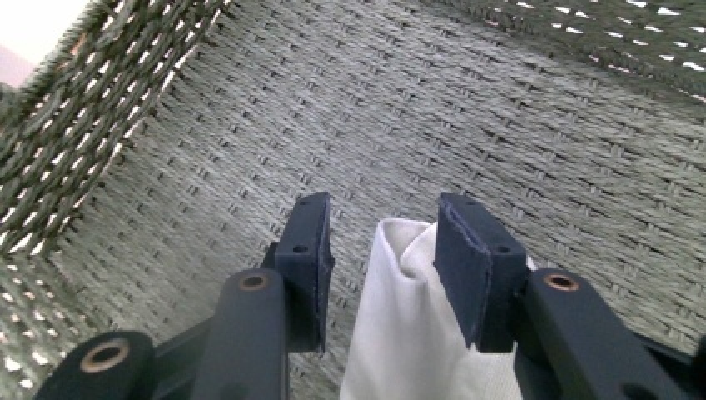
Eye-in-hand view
[request] Distance of the pale sock seen at (x=400, y=334) from the lens?
[reply] 156 millimetres.
[request] Depth to the spot at pixel (x=698, y=300), please.
[reply] 148 millimetres.
[request] How far is the spot at pixel (x=633, y=285) from me, looking through this camera?
[reply] 154 millimetres.
[request] The spot at pixel (x=343, y=67) is less than 100 millimetres from camera, true? Write 1 for yes and 0 for no.
[reply] 0
[request] What is the depth value of the spot at pixel (x=565, y=142)?
[reply] 173 millimetres.
[request] which one closer to camera, the spot at pixel (x=25, y=49) or the spot at pixel (x=332, y=155)?
[reply] The spot at pixel (x=332, y=155).
[request] Range to the spot at pixel (x=671, y=244)?
[reply] 155 millimetres.
